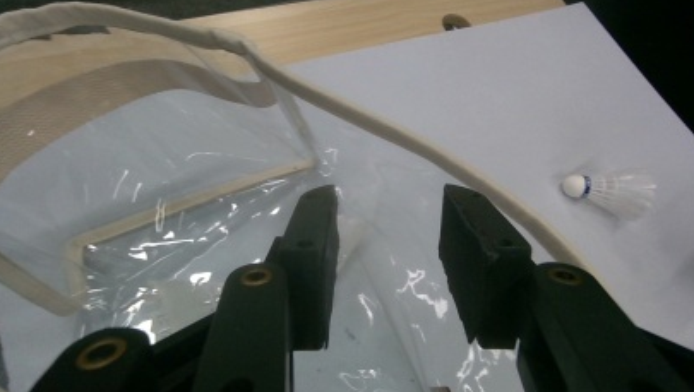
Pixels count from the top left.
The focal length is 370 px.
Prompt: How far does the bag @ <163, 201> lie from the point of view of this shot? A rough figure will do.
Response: around 306 mm

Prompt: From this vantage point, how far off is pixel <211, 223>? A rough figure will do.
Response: around 310 mm

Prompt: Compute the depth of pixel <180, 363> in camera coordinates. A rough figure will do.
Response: around 63 mm

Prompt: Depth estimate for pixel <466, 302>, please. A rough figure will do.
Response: around 83 mm

